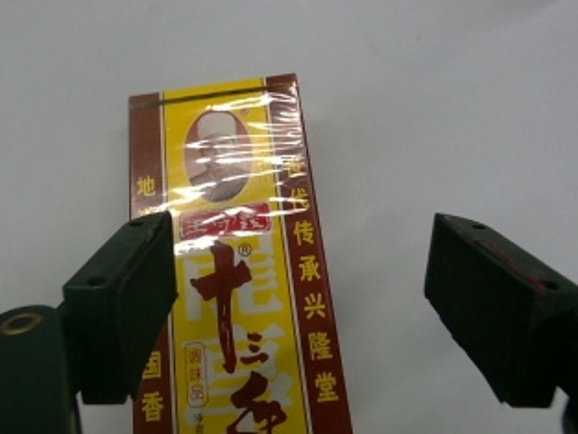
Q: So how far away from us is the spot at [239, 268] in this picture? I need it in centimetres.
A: The camera is 12.1 centimetres from the spot at [239, 268].
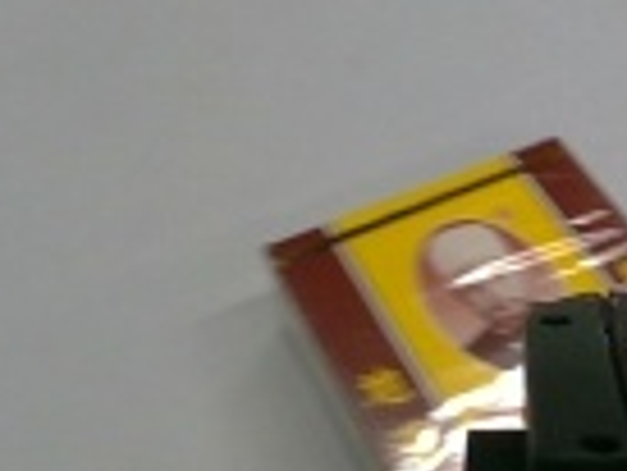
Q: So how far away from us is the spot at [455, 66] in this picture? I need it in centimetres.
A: The camera is 23.7 centimetres from the spot at [455, 66].
